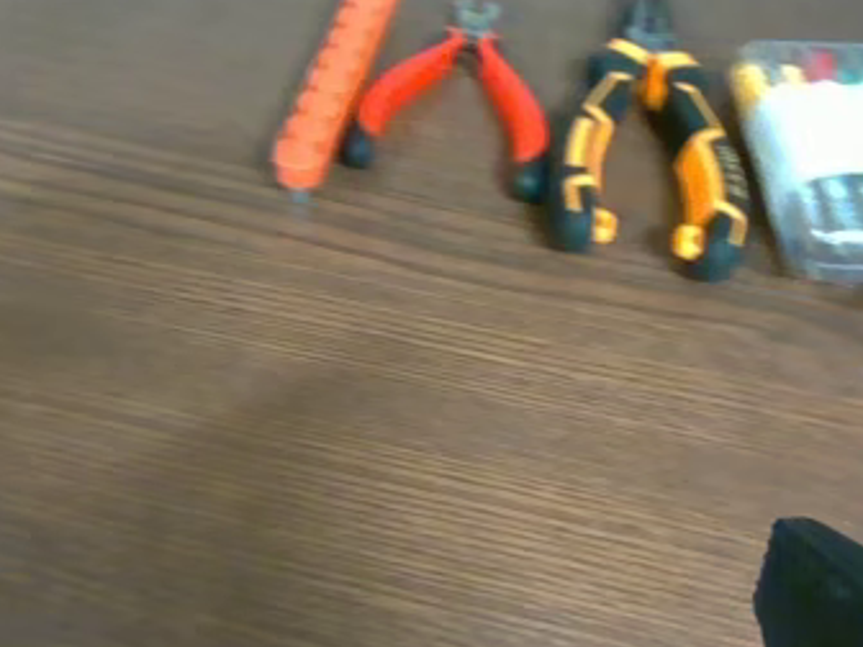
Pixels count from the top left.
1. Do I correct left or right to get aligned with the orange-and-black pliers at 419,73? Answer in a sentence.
To center on the orange-and-black pliers at 419,73, the arm must translate right.
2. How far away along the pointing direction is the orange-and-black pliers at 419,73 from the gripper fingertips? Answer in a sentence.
For the fingertips to be even with the orange-and-black pliers at 419,73, the arm must advance 245 mm.
